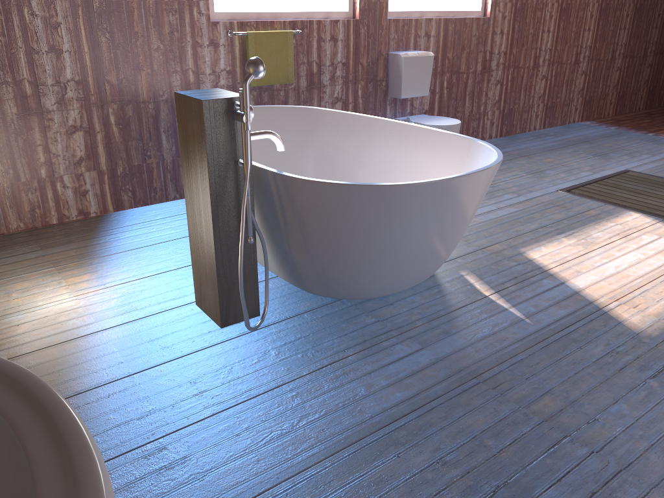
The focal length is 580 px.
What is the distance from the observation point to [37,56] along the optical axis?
3.28 metres

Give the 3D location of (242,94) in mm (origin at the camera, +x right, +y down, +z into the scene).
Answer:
(-329, -566, 2104)

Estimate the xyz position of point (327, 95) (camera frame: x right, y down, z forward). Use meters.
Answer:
(-0.03, -1.21, 4.54)

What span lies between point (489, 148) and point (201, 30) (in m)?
2.16

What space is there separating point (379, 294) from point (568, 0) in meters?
4.85

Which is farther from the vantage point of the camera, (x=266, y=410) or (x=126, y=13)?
(x=126, y=13)

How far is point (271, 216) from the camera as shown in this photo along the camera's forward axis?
2.50 metres

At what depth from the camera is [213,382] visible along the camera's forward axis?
210 centimetres

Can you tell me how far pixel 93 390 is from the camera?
6.76 ft

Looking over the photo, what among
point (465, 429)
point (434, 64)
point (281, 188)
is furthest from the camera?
point (434, 64)

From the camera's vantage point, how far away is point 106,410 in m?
1.96

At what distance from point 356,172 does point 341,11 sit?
5.35ft

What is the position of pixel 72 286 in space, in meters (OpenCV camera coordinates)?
(-1.27, 0.18, 2.81)

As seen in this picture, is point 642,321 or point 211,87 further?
point 211,87

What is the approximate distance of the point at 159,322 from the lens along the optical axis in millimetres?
2495

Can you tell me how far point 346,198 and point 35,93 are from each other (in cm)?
222

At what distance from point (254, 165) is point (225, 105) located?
334 millimetres

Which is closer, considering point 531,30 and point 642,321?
point 642,321

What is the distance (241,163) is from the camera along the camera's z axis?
7.33 ft

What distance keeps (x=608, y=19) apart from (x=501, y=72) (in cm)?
184

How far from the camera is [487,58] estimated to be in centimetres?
548

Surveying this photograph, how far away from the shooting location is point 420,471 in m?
1.71

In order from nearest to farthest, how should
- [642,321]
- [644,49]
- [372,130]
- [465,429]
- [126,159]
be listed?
[465,429] < [642,321] < [372,130] < [126,159] < [644,49]
